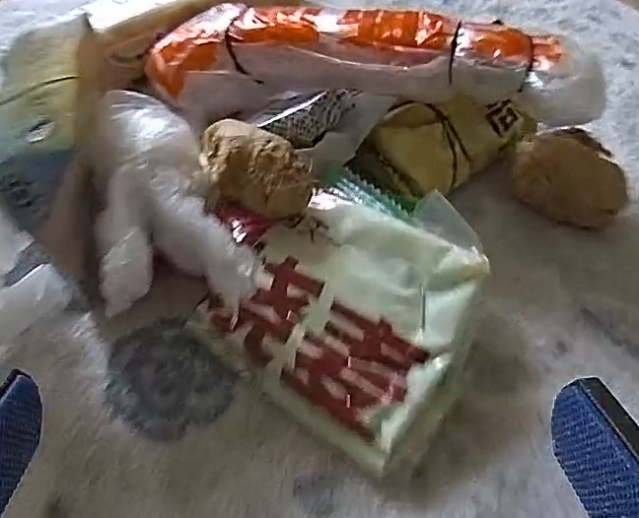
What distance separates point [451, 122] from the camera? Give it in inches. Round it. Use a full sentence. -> Point [451, 122] sits 11 inches from the camera.
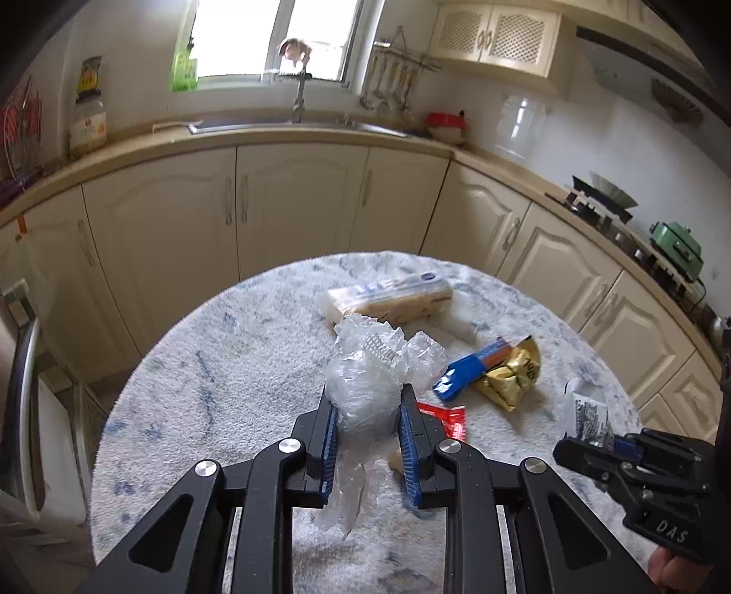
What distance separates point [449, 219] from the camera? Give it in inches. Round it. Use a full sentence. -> Point [449, 219] sits 49 inches from the camera.
